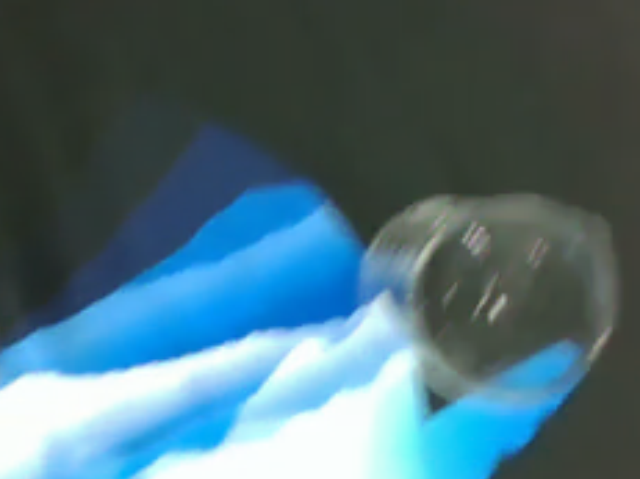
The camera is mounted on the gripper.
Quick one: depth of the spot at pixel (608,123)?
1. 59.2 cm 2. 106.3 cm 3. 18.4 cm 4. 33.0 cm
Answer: 1. 59.2 cm
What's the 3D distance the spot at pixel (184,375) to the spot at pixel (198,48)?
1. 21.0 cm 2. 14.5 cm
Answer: 2. 14.5 cm
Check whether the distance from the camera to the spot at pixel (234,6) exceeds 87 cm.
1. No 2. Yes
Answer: 1. No
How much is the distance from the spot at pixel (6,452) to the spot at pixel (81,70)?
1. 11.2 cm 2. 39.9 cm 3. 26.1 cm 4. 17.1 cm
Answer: 4. 17.1 cm
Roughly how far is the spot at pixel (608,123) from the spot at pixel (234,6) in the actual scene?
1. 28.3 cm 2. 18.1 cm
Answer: 2. 18.1 cm
